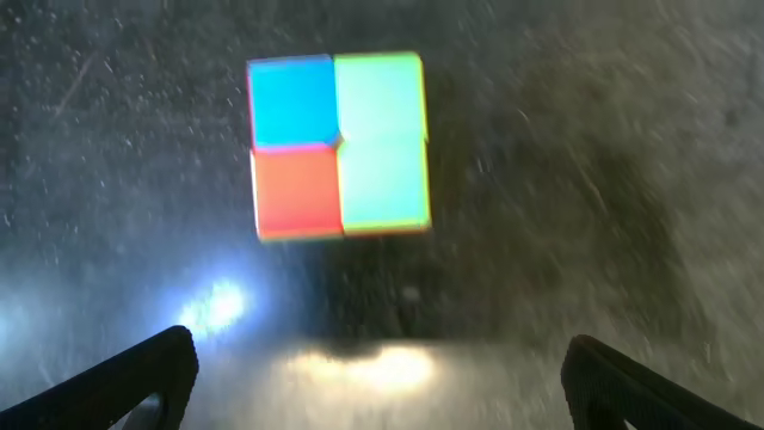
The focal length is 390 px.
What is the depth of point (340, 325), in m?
0.161
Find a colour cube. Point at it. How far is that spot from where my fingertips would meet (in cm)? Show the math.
Where the fingertips would meet: at (381, 338), depth ≈ 9.9 cm
Colour cube: at (338, 109), depth ≈ 11.1 cm
Ahead = object depth - fingertip depth = 11.1 - 9.9 = 1.2 cm
Right of the fingertips ≈ -1.2 cm
Down from the fingertips ≈ -6.2 cm
Distance = √(ahead² + right² + down²) = √(1.2² + (-1.2)² + (-6.2)²) = 6.4 cm
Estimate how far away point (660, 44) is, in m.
0.163
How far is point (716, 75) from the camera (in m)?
0.163
